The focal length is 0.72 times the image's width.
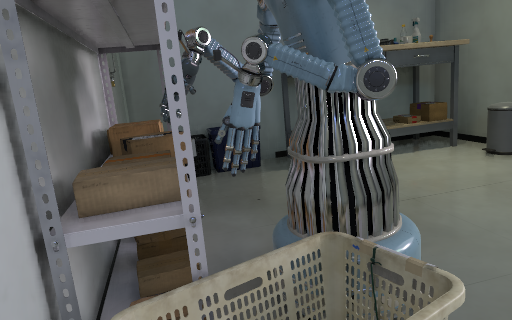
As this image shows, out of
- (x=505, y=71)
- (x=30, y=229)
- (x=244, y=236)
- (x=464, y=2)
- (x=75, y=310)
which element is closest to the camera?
(x=30, y=229)

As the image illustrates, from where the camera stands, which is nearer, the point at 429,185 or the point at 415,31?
the point at 429,185

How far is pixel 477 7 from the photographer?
3.176m

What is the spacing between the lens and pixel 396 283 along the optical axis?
0.890 metres

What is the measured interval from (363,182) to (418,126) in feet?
7.851

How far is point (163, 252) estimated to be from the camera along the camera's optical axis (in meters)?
1.356

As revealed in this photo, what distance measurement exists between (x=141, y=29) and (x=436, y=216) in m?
1.554

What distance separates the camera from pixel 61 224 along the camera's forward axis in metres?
0.733

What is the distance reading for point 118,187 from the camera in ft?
2.750

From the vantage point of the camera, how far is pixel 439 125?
321.0cm

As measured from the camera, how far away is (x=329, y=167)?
1.041 meters

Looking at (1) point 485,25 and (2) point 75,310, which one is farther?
(1) point 485,25

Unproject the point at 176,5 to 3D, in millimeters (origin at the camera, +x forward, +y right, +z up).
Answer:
(3059, -655, 1273)

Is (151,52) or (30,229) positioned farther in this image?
(151,52)

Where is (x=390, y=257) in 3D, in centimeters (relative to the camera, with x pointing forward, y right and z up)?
(84.5, 30.6, -22.2)

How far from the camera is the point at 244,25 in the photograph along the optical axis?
3.222 meters

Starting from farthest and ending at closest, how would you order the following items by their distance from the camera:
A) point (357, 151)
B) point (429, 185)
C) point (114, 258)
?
point (429, 185) > point (114, 258) > point (357, 151)

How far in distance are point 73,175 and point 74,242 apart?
408mm

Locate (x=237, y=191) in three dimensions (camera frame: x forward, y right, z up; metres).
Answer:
(2.519, -0.126, -0.214)

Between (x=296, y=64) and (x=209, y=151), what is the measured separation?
2.523 m

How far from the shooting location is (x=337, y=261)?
982 mm

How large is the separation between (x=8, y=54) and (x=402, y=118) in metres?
3.090

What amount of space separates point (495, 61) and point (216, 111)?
2378 millimetres
